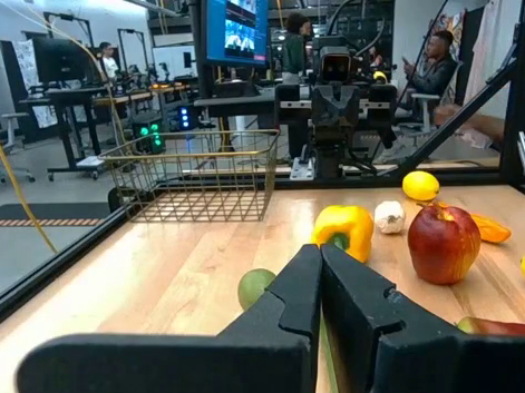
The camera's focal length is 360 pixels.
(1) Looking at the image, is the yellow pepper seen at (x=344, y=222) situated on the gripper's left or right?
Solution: Right
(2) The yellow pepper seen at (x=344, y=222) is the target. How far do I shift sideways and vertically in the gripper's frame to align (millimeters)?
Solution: 57 mm to the right; 111 mm down
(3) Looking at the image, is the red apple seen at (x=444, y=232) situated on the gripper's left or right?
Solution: Right
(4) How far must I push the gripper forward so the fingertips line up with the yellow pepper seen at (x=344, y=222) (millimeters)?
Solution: 300 mm
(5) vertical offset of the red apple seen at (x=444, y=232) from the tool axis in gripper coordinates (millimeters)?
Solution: 100 mm down
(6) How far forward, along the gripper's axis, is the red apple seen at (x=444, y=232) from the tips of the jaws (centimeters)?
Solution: 24.7 cm
